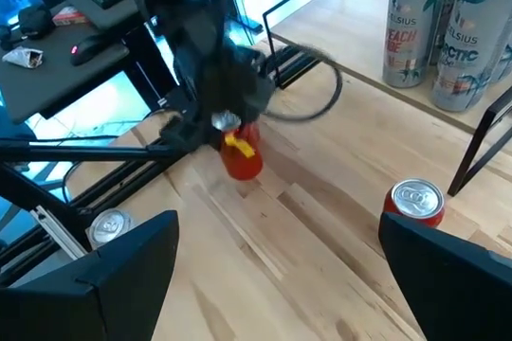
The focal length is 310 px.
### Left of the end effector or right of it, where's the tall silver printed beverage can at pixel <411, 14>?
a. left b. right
b

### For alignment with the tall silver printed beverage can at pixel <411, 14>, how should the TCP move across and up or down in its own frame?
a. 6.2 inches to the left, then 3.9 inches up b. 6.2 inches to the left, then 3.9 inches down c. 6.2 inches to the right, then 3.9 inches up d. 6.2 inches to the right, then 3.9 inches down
c

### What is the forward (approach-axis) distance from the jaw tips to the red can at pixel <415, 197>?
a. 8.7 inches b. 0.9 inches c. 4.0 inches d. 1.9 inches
a

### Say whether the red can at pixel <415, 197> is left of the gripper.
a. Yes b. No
b

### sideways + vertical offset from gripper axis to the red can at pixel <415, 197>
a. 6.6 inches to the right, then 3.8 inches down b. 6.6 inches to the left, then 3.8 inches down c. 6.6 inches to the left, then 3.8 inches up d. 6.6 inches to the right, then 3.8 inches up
a

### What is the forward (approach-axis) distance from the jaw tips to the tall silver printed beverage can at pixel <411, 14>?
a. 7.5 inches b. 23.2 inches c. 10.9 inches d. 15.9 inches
c

